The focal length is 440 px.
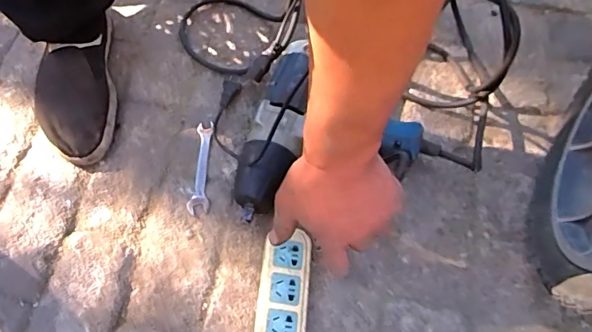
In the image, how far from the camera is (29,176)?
1.825 feet

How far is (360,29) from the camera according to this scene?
271 mm

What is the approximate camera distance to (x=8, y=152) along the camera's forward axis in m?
0.569

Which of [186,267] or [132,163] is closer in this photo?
[186,267]

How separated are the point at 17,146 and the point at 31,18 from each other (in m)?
0.185

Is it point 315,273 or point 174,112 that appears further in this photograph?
point 174,112

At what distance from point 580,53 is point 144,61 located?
2.176 feet

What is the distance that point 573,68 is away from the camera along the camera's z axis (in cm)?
73.6

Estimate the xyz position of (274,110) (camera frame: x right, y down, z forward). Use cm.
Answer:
(-3.0, -6.7, 54.7)

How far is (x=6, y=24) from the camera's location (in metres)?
0.664

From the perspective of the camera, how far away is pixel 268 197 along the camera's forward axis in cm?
52.3

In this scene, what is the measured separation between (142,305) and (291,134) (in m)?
0.277

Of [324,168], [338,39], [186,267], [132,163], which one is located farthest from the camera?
[132,163]

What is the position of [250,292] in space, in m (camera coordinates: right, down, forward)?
(-0.056, 0.153, 0.522)

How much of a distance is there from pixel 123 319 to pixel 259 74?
383 millimetres

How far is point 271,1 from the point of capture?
0.738m

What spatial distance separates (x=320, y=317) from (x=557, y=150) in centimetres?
36.7

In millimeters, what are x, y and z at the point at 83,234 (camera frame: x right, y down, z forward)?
(-275, 89, 531)

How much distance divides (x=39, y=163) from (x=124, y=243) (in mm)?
177

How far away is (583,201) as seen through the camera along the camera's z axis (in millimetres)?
562

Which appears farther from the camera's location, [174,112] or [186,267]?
[174,112]

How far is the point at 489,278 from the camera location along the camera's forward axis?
561 mm

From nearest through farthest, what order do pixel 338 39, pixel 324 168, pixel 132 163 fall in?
pixel 338 39
pixel 324 168
pixel 132 163
